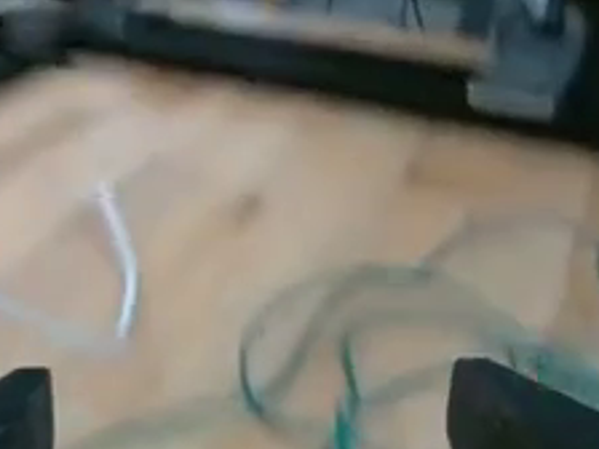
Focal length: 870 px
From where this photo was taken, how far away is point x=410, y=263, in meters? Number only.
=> 0.403
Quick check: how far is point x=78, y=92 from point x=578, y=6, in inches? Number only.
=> 12.0
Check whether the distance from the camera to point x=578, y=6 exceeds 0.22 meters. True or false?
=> true
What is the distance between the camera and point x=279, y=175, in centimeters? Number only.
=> 47.6
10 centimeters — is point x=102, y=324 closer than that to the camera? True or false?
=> false
